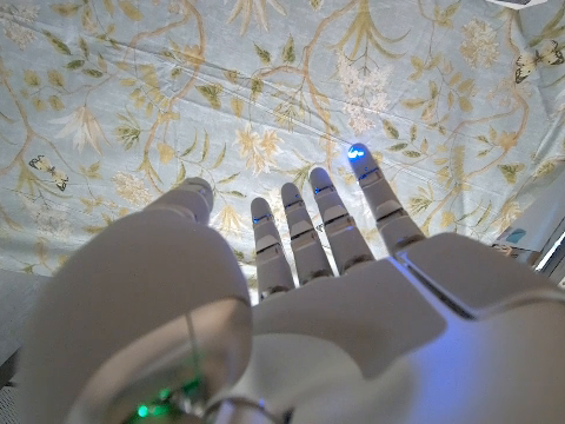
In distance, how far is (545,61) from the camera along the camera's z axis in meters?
0.503

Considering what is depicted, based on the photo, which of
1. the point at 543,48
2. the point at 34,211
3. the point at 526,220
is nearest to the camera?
the point at 543,48

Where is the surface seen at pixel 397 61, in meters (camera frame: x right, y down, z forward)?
(0.229, -0.274, 0.519)

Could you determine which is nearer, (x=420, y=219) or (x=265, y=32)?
(x=265, y=32)

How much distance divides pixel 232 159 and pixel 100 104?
289 mm

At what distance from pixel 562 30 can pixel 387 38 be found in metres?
0.319

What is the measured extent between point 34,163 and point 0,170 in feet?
0.293

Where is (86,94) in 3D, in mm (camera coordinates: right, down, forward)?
(-408, -224, 572)

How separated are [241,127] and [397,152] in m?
0.350

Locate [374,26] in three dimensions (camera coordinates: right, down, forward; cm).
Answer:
(17.6, -32.3, 49.9)

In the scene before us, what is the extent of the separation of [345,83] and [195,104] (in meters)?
0.314

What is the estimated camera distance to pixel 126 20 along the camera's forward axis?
1.695 feet

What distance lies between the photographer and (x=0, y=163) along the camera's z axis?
642 mm

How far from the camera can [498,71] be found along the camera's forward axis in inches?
20.49

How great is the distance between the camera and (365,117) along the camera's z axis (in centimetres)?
55.9

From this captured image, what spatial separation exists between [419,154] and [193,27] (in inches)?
20.66

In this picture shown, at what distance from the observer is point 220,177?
2.052 ft

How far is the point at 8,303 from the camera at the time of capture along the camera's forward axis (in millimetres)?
1259

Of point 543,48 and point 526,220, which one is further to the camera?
point 526,220

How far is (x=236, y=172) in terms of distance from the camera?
620 mm

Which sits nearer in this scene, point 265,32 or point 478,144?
point 265,32

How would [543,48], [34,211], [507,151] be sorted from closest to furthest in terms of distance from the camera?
[543,48] < [507,151] < [34,211]

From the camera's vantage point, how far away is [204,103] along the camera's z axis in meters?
0.564
